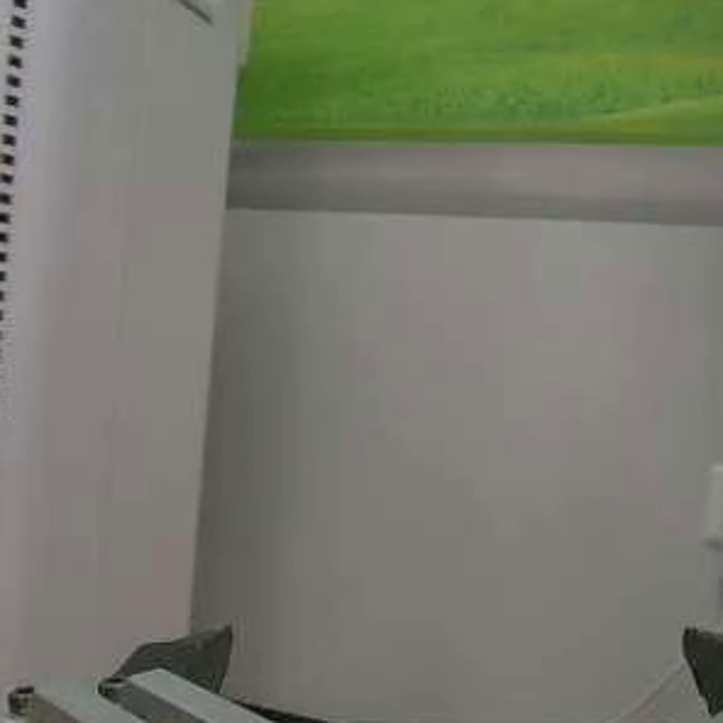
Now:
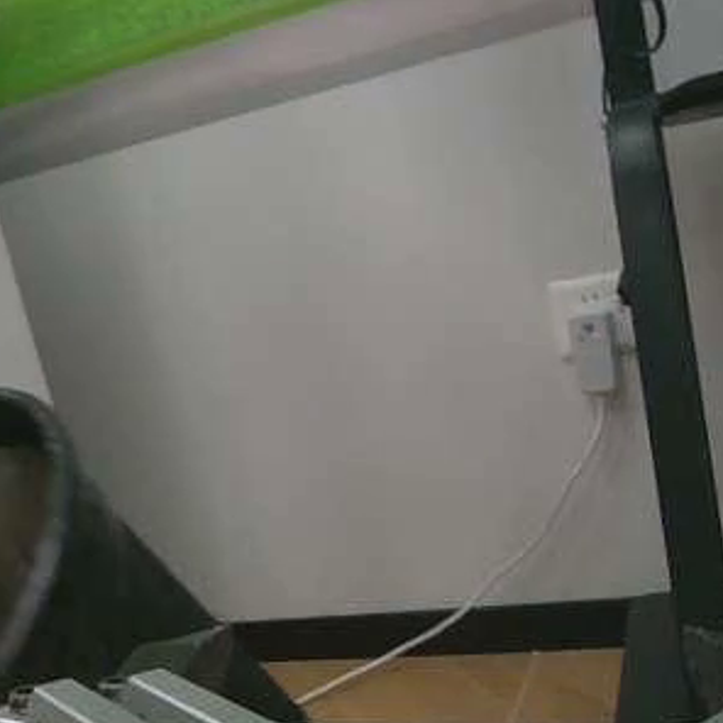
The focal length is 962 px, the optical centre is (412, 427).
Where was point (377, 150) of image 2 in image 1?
[583, 289]
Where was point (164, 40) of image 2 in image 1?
[407, 128]
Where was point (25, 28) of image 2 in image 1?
[273, 77]
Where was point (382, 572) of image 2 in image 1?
[447, 703]
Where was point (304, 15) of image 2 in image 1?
[552, 147]
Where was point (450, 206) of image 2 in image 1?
[639, 362]
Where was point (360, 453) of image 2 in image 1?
[466, 574]
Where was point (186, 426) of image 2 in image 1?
[293, 495]
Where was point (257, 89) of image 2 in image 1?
[483, 199]
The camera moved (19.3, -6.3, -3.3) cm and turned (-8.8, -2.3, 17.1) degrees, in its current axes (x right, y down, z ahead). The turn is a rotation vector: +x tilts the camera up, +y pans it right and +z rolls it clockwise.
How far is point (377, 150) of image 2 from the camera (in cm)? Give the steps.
Same point in image 1: (583, 289)
Lens distortion: small
Corrected for the turn = (583, 289) rotated by (8.8, 2.3, -17.1) degrees = (557, 81)
Shift in x = 557 − 377 = 180 px
Pixels from centre = 557 − 412 = 145 px
Depth = (focal length × move right − pixels from centre × move ahead) / shift = (962 × 19.3 − 145 × (-3.3)) / 180 = (18566.6 − (-478.5)) / 180 = 19045.1 / 180 = 105.8 cm
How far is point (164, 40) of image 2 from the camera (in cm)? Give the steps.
Same point in image 1: (407, 128)
Lens distortion: small
Corrected for the turn = (407, 128) rotated by (8.8, 2.3, -17.1) degrees = (330, -31)
Shift in x = 330 − 164 = 166 px
Pixels from centre = 330 − 412 = -82 px
Depth = (focal length × move right − pixels from centre × move ahead) / shift = (962 × 19.3 − (-82) × (-3.3)) / 166 = (18566.6 − 270.6) / 166 = 18296 / 166 = 110.2 cm
